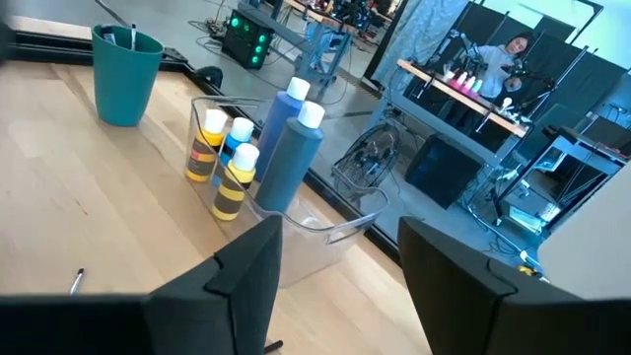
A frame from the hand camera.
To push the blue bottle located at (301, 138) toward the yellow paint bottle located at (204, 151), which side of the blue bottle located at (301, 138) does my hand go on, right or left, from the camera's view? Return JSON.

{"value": "right"}

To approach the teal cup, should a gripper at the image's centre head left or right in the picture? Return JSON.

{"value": "left"}

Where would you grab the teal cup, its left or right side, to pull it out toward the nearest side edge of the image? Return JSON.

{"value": "left"}

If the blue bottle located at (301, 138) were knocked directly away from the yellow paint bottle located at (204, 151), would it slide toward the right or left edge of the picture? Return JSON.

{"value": "right"}

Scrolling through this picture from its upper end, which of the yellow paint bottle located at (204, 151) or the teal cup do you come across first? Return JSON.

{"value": "the teal cup"}

